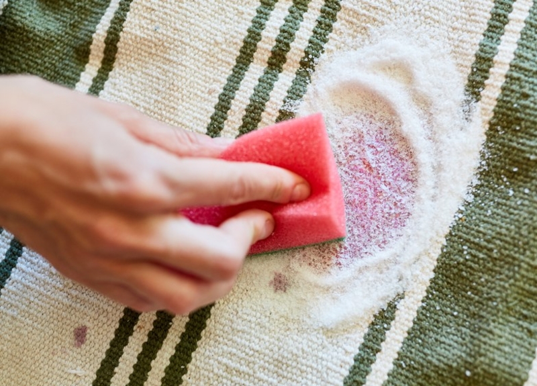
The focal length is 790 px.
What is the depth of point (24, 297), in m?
0.467
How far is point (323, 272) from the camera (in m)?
0.444
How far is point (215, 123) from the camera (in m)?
0.467
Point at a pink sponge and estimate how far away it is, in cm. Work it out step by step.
Pixel: (305, 163)
Edge pixels: (288, 248), (292, 120)
Apparent size = √((292 - 288)² + (248 - 120)²) = 128 px
Physical size ≈ 6.8 cm
Distance = focal length × physical size / apparent size = 790 × 6.8 / 128 = 42.0 cm
